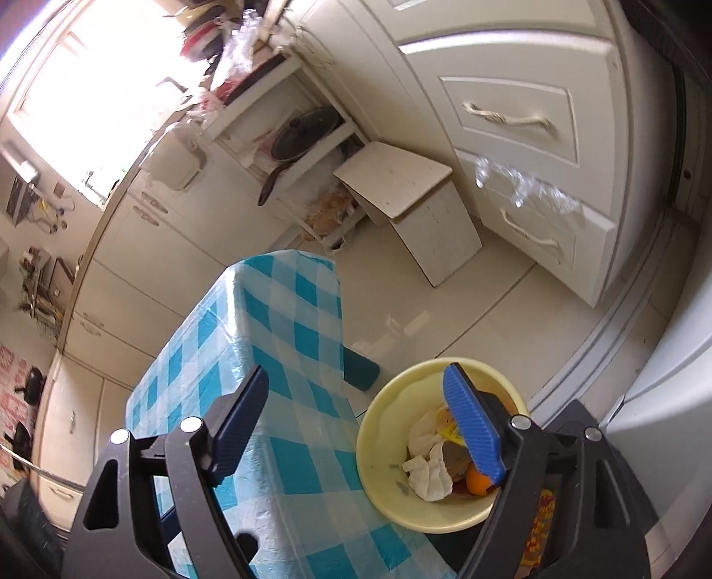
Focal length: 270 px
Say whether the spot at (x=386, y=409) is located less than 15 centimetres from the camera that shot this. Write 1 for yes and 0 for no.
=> 0
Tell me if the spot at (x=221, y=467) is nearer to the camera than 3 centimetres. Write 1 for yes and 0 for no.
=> 0
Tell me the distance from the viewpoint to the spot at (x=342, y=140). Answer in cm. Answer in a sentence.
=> The camera sees the spot at (x=342, y=140) at a depth of 73 centimetres.
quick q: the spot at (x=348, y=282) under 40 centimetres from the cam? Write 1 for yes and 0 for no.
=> 0
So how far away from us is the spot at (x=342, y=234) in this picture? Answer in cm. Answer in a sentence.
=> The depth of the spot at (x=342, y=234) is 91 centimetres.
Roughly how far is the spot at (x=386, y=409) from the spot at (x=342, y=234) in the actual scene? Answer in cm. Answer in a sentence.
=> The direct distance between the spot at (x=386, y=409) and the spot at (x=342, y=234) works out to 68 centimetres.
